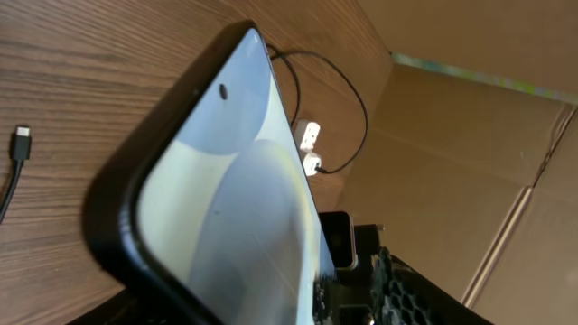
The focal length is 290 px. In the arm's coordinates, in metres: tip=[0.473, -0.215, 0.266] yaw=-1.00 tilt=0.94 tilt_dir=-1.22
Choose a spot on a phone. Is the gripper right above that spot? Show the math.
Phone: pixel (201, 227)
Spot straight below the gripper: (286, 266)
Offset right in the picture ≈ -0.025 m
Offset up in the picture ≈ 0.041 m
Picture right, in the arm's axes = (cos(yaw), sin(yaw)) = (cos(-1.00), sin(-1.00)) = (0.540, -0.841)
Picture up, in the arm's axes = (-sin(yaw), cos(yaw)) = (0.841, 0.540)
Move = offset right × picture right + offset up × picture up = -0.025 × (0.540, -0.841) + 0.041 × (0.841, 0.540) = (0.021, 0.043) m
New position = tip + move = (0.473, -0.215) + (0.021, 0.043) = (0.494, -0.172) m
Distance to move = √(0.021² + 0.043²) = 0.048 m
Lined up (within 0.02 m)? 0.048 ≥ 0.02, so no
